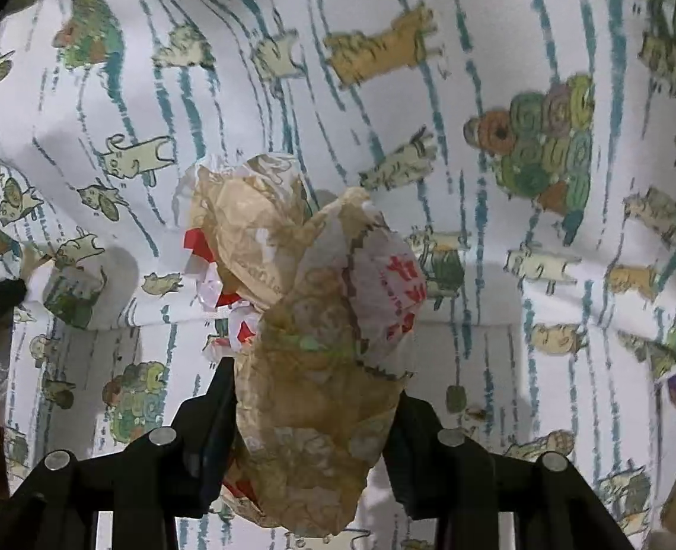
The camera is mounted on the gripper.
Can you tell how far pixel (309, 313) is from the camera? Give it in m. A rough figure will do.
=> 0.08 m.
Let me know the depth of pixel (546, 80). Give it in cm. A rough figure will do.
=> 11 cm.
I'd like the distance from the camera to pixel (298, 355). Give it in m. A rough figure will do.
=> 0.08 m.
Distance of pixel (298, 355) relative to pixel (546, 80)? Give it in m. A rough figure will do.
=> 0.13 m.
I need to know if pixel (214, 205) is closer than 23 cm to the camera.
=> Yes.
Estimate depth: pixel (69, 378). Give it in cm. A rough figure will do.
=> 26 cm.
